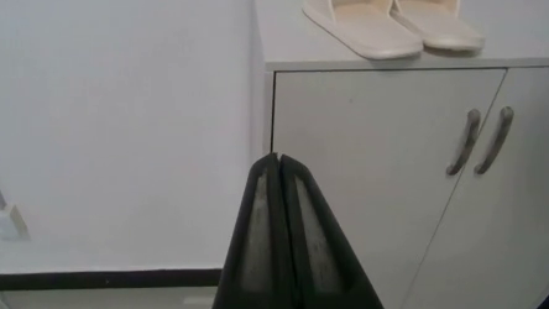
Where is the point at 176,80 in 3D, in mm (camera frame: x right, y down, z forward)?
(-189, -139, 769)

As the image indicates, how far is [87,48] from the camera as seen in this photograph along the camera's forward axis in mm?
716

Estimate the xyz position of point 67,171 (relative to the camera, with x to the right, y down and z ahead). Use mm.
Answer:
(-457, 36, 856)

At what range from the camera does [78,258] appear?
1.015 meters

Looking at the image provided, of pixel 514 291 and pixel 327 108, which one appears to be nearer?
pixel 327 108

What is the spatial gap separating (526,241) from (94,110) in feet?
2.654

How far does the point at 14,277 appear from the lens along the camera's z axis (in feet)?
3.328

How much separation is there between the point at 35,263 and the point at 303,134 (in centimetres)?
89.9

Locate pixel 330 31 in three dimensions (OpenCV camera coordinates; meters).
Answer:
(0.067, -0.150, 0.514)

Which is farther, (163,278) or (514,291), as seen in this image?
(163,278)

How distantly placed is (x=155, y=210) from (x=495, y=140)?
2.350 feet

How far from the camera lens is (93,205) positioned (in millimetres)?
919

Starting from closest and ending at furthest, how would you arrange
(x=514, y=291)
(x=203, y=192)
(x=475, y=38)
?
(x=475, y=38) < (x=514, y=291) < (x=203, y=192)

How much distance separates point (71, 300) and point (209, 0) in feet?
2.848

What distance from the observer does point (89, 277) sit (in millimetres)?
1047

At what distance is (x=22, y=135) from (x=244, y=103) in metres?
0.458

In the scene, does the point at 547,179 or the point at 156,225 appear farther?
the point at 156,225

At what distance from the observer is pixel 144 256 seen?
103.5 centimetres

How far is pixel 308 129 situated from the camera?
1.641 ft

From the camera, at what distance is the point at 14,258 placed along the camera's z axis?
99.0cm

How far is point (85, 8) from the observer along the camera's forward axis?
68.0 cm

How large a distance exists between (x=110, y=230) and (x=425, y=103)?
2.600 feet

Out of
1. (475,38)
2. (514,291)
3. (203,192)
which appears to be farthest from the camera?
(203,192)
